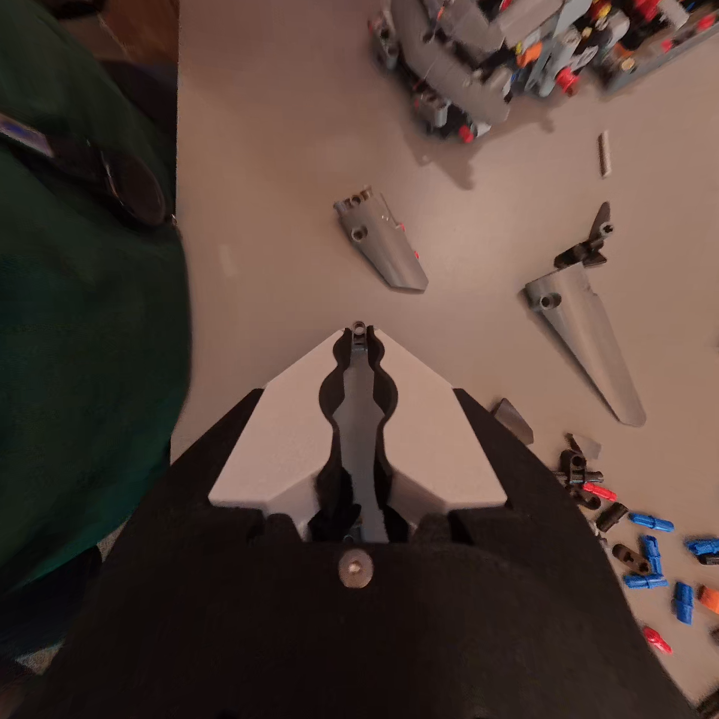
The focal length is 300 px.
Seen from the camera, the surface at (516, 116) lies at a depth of 16.9 cm.
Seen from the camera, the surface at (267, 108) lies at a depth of 18.1 cm.
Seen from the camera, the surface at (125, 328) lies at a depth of 13.8 cm.
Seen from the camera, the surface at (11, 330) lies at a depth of 10.3 cm.
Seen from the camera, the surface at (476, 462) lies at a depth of 7.2 cm.
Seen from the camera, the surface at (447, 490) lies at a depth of 6.5 cm.
